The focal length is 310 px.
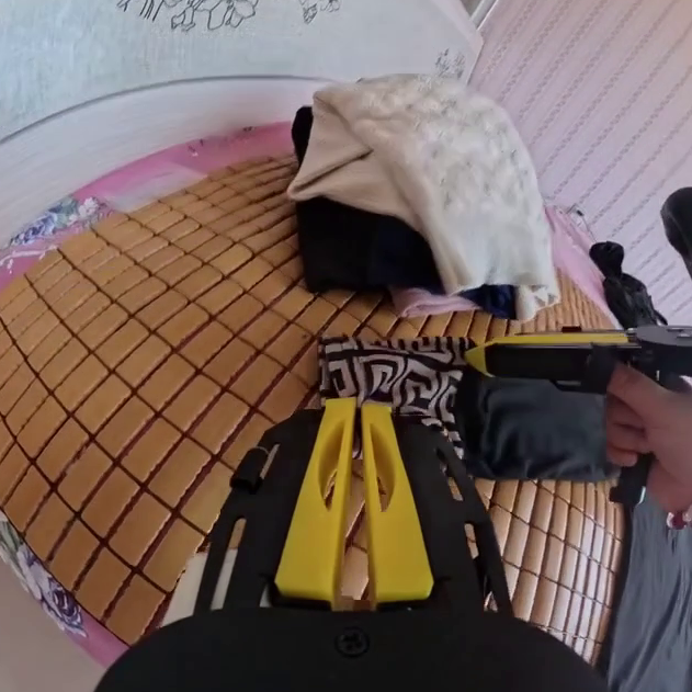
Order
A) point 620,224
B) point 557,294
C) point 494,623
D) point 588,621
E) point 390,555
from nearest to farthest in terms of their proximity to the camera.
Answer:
point 494,623 → point 390,555 → point 588,621 → point 557,294 → point 620,224

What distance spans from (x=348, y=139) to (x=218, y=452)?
30.2 cm

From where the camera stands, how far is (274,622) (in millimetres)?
41

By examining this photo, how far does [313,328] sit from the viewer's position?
249mm

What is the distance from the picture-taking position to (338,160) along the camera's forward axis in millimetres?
277

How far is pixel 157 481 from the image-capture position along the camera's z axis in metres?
0.147

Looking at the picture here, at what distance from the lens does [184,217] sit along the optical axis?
288 mm

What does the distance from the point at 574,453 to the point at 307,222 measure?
0.356 meters

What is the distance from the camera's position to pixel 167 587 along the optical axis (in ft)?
0.374

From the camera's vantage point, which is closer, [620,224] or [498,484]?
[498,484]

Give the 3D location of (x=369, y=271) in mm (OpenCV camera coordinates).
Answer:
(19, -64, 262)

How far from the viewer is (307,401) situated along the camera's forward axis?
20.9 cm

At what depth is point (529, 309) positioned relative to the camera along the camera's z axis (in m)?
0.303

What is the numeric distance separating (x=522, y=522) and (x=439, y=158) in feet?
1.044

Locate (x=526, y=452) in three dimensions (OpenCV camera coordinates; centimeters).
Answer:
(16.0, 8.9, 23.2)

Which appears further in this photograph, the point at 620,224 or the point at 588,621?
the point at 620,224

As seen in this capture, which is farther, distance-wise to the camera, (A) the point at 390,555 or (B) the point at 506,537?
(B) the point at 506,537

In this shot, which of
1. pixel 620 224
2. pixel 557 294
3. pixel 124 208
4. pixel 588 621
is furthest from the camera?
pixel 620 224

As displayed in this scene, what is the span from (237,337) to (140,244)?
0.146 m

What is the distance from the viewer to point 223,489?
6.17 inches

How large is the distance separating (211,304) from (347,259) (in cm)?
11.9

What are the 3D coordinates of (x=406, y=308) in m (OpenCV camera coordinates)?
(0.052, -0.033, 0.268)

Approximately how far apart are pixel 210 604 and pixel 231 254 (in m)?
0.272
